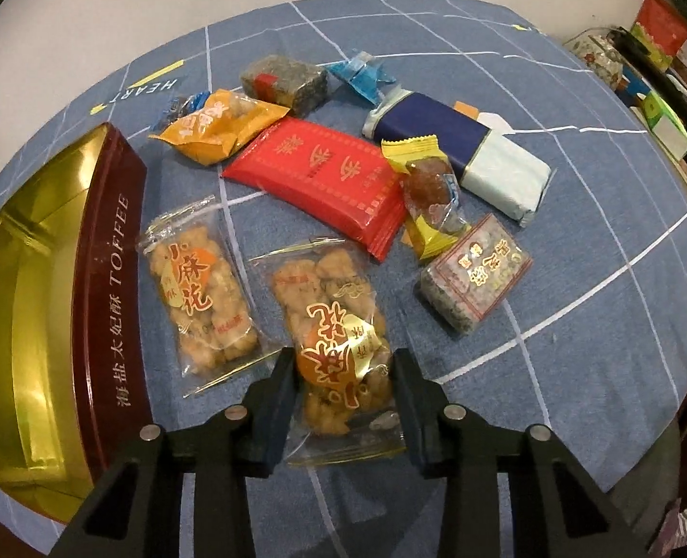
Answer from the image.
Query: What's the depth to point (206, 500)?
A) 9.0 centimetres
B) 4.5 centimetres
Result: B
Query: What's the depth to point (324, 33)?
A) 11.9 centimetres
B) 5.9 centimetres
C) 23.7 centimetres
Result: C
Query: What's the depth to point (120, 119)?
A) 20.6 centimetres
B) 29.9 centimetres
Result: A
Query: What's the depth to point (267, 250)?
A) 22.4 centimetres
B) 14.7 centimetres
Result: B
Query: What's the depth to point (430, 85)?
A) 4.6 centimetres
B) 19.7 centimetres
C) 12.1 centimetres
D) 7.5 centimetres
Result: B
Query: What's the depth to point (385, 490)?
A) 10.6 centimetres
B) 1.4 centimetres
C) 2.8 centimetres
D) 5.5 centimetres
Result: A
